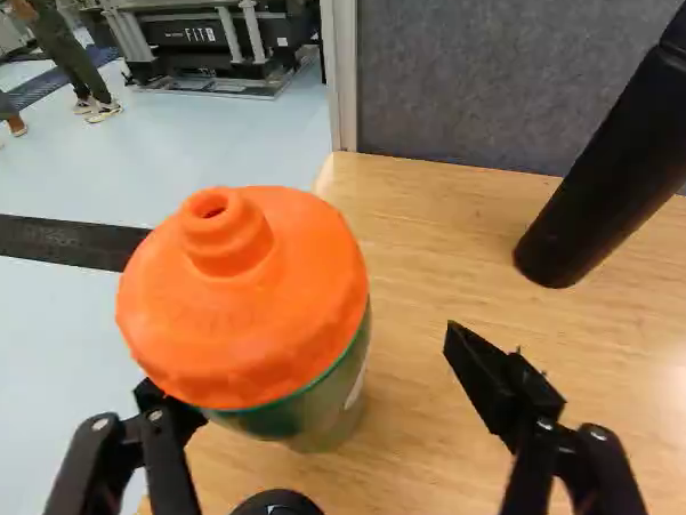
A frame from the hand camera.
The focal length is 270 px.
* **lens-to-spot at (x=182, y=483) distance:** 0.08 metres.
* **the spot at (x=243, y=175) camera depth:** 1.61 metres.
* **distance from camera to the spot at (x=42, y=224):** 1.44 metres.
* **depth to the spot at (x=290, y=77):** 2.49 metres.
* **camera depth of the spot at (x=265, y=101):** 2.23 metres.
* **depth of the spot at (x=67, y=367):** 0.95 metres.
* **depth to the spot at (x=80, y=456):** 0.09 metres.
